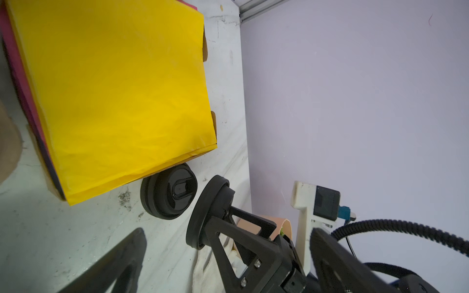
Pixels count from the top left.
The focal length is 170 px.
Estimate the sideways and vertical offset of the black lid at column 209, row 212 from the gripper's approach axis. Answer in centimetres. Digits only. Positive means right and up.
[-2.3, -6.8]
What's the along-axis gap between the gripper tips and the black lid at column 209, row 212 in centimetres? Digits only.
8.1
